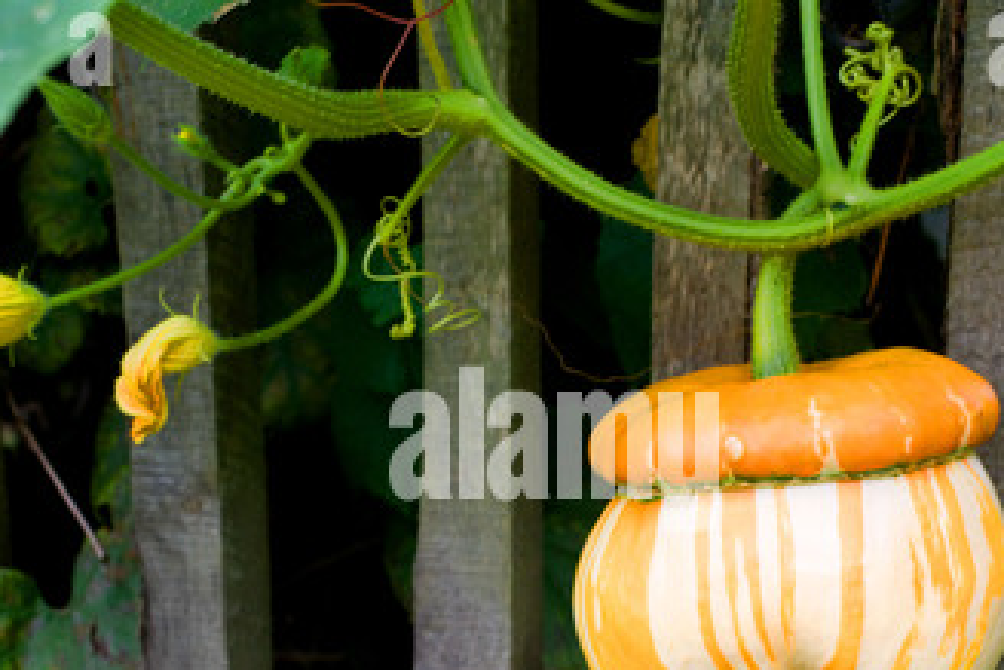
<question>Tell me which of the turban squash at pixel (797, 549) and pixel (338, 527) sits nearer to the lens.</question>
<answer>turban squash at pixel (797, 549)</answer>
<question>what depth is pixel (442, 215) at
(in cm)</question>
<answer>101.0</answer>
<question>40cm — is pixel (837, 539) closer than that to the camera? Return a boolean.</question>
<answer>false</answer>
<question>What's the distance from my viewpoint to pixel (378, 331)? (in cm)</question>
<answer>107.1</answer>
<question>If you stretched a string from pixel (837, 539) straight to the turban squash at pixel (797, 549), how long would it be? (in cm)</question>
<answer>1.6</answer>
